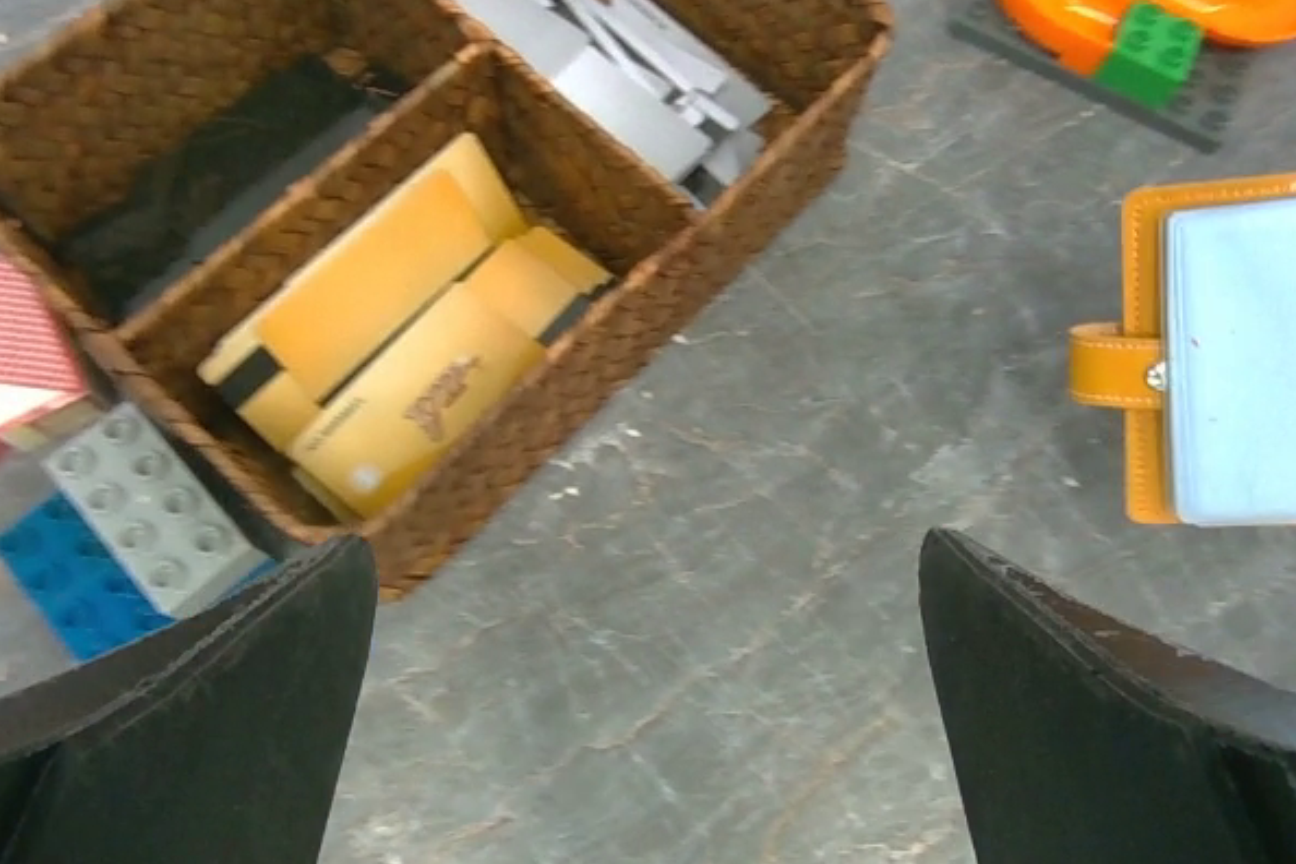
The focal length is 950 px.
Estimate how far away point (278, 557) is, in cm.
31.4
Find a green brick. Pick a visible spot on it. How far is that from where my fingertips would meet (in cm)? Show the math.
Where the fingertips would meet: pixel (644, 557), depth: about 14.9 cm
Green brick: pixel (1146, 70), depth: about 38.6 cm
Ahead = object depth - fingertip depth = 38.6 - 14.9 = 23.7 cm
Right of the fingertips: about 20.4 cm
Down from the fingertips: about -17.1 cm
Total distance = sqrt(ahead^2 + right^2 + down^2) = sqrt(23.7^2 + 20.4^2 + (-17.1)^2) = 35.6 cm
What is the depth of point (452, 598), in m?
0.324
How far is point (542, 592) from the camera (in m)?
0.327
